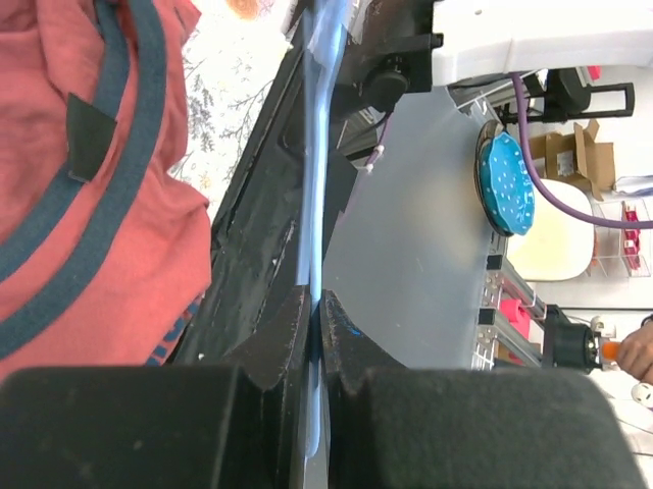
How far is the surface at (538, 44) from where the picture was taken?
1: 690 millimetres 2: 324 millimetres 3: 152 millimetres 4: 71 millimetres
2

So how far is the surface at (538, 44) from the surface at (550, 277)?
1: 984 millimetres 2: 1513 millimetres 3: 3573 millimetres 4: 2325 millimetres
1

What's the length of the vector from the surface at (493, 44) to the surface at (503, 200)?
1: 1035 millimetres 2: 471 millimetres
2

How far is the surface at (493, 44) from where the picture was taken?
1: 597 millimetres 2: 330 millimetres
2

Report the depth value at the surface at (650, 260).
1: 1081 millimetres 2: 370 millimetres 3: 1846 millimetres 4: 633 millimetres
3

